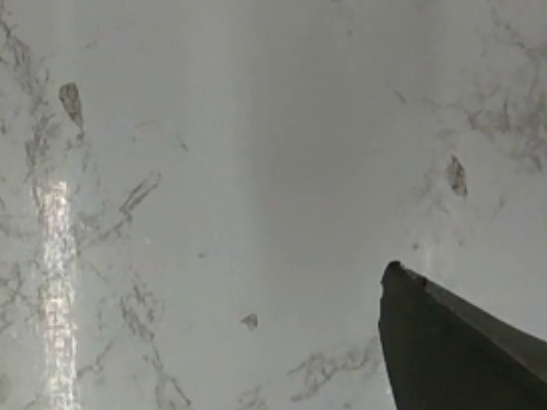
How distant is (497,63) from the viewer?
252 mm

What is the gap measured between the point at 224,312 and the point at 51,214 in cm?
6.9

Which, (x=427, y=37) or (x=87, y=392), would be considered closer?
(x=427, y=37)

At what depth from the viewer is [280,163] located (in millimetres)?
260

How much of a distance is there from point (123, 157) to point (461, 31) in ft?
0.379

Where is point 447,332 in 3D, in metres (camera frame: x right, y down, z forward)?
(0.025, 0.018, 0.119)

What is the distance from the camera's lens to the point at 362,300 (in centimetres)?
26.3

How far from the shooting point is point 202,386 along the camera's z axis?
0.885ft

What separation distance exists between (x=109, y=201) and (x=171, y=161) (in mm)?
26

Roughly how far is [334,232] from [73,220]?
0.291ft

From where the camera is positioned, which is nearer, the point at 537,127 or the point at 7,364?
the point at 537,127

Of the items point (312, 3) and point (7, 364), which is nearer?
point (312, 3)

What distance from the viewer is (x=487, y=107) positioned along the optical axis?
254 millimetres

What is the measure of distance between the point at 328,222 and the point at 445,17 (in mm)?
74

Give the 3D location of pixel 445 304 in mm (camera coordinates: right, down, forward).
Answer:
(26, 15, 126)

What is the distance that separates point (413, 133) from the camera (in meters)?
0.256

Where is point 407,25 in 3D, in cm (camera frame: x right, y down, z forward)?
(4.1, -5.7, 25.3)

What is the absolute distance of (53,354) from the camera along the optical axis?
0.272 metres

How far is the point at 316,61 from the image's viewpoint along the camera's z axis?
25.5 centimetres

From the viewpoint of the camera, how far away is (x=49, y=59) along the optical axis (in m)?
0.261
